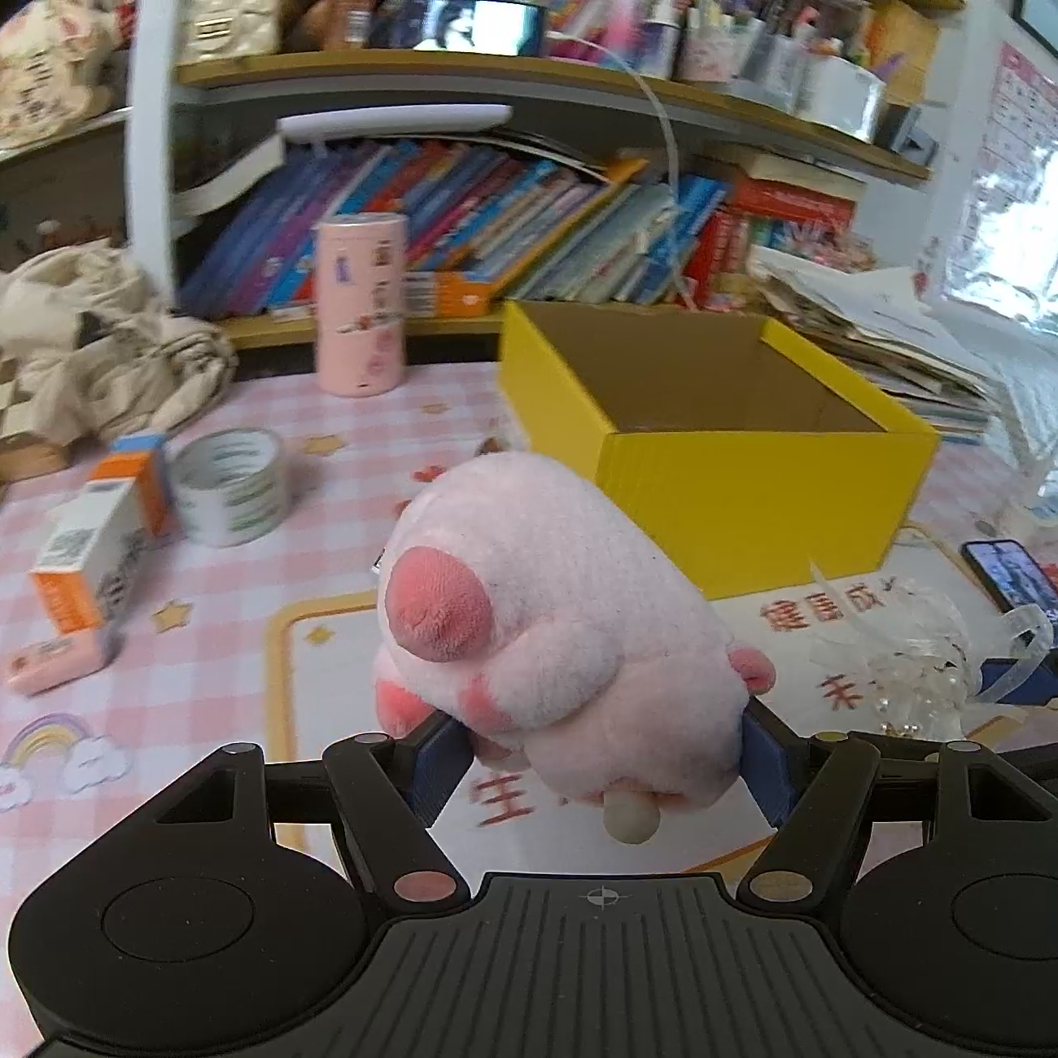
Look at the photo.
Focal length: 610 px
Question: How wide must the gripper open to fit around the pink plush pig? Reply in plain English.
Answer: Somewhere near 8.3 centimetres.

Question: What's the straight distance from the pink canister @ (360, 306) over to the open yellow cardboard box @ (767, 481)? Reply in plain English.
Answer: Around 37.4 centimetres.

